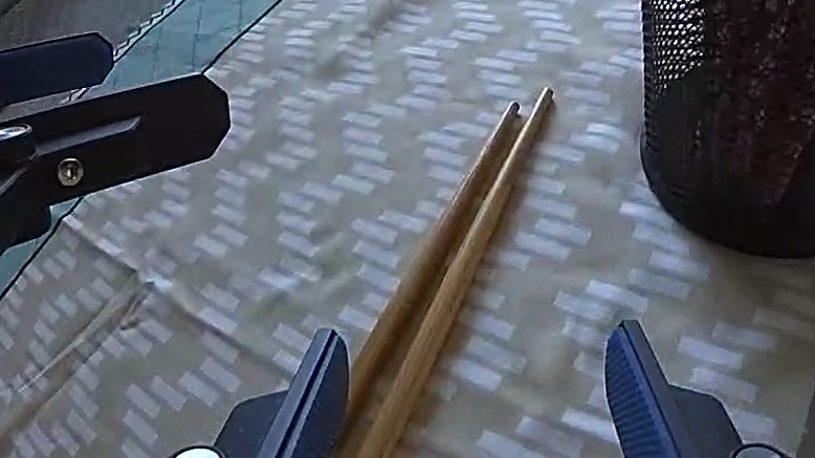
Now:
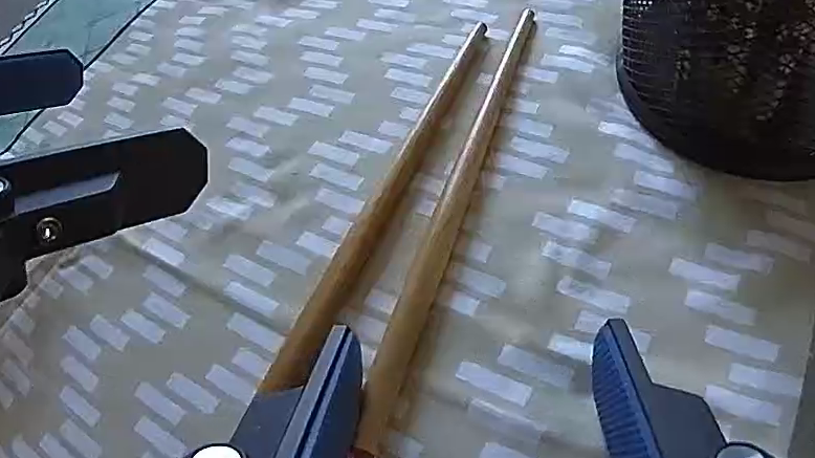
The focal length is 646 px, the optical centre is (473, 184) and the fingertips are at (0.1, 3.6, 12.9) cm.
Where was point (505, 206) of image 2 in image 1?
[528, 285]
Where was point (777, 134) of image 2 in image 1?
[788, 214]
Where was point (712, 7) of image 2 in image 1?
[724, 94]
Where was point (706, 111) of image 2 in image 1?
[720, 192]
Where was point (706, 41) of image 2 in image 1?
[718, 128]
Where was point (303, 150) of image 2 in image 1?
[345, 226]
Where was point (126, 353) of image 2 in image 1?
[183, 413]
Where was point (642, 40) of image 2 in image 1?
[659, 122]
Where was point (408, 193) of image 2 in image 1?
[440, 271]
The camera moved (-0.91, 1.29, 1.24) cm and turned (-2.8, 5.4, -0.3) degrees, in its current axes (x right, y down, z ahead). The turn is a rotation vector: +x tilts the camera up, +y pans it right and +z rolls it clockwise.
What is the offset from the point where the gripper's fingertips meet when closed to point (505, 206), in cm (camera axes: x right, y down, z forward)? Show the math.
In image 1: (528, 285)
Lens distortion: small
With the camera's turn undone = (528, 285) rotated by (2.8, -5.4, 0.3) degrees = (466, 253)
Disparity in y = 253 − 206 = 47 px
Pixels from centre = 253 − 184 = 69 px
Depth = (focal length × move down − pixels from centre × move ahead) / disparity = (646 × 1.29 − 69 × 1.24) / 47 = (833.34 − 85.56) / 47 = 747.78 / 47 = 15.9 cm
Right of the camera = (x − centre x) × depth / focal length = (505 − 473) × 15.9 / 646 = 0.8 cm
Down from the camera = (y − centre y) × depth / focal length = (206 − 184) × 15.9 / 646 = 0.5 cm
From the fingertips = (right, down, depth) − fingertips = (0.8, 0.5, 15.9) − (0.1, 3.6, 12.9) = (0.7, -3.1, 3.0) cm
Would the fingertips close on that exact spot? no
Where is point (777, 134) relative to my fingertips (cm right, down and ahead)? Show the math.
In image 1: (788, 214)
Lens distortion: significant, but it mostly cancels in the depth
With the camera's turn undone = (788, 214) rotated by (2.8, -5.4, 0.3) degrees = (715, 183)
Disparity in x = 715 − 777 = -62 px
Pixels from centre = 715 − 473 = 242 px
Depth = (focal length × move right − pixels from centre × move ahead) / disparity = (646 × (-0.91) − 242 × 1.24) / (-62) = (-587.86 − 300.08) / (-62) = -887.94 / (-62) = 14.3 cm
Right of the camera ≈ 7.3 cm
Down from the camera ≈ -1.2 cm
From the fingertips = (right, down, depth) − fingertips = (7.3, -1.2, 14.3) − (0.1, 3.6, 12.9) = (7.2, -4.8, 1.4) cm
Would the fingertips close on that exact spot? no
